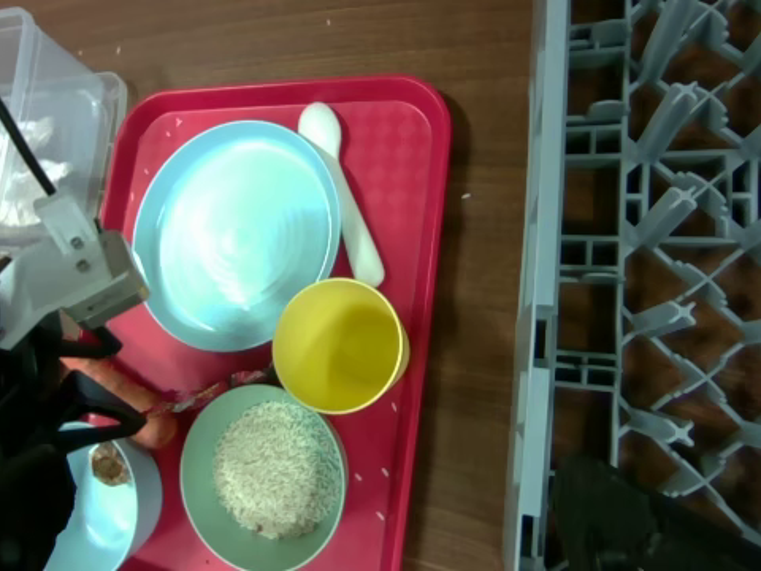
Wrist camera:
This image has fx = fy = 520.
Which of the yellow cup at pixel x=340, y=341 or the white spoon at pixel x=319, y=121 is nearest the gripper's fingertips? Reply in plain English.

Should be the yellow cup.

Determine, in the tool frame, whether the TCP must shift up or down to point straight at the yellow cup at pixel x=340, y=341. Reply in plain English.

It's down.

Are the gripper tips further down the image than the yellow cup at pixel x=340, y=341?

Yes.

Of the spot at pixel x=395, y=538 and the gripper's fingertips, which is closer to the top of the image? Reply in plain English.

The gripper's fingertips are closer to the top edge than the spot at pixel x=395, y=538.

